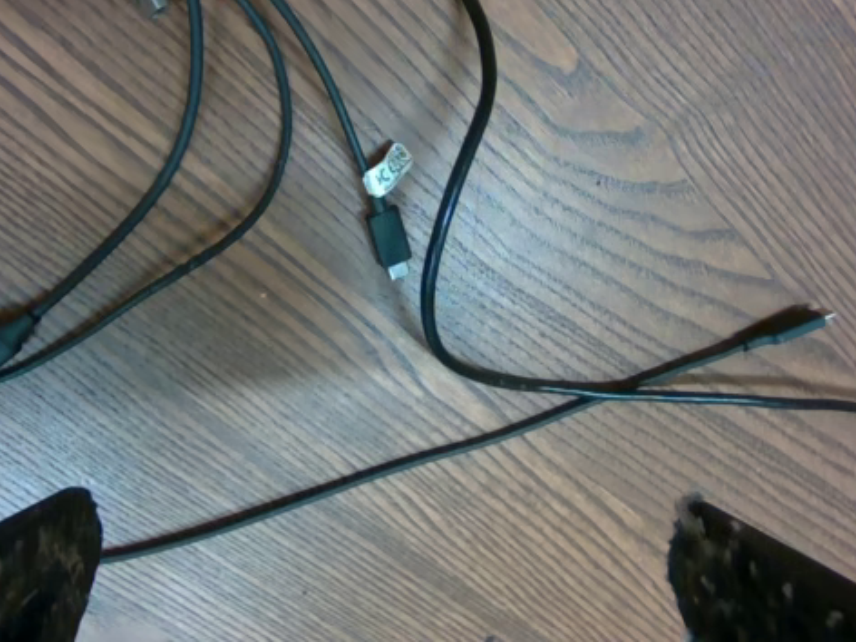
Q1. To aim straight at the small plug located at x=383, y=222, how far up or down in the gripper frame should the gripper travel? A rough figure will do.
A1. Up: 10 mm

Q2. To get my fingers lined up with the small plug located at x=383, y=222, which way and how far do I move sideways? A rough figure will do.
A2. Left: 2 mm

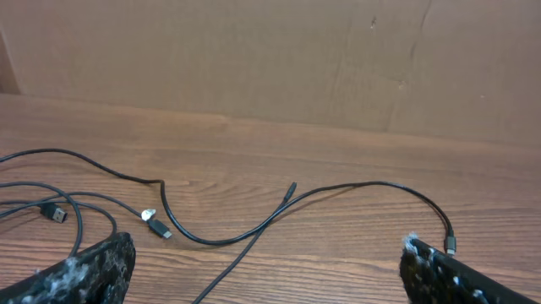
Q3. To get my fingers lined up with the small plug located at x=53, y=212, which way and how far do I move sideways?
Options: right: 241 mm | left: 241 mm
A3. left: 241 mm

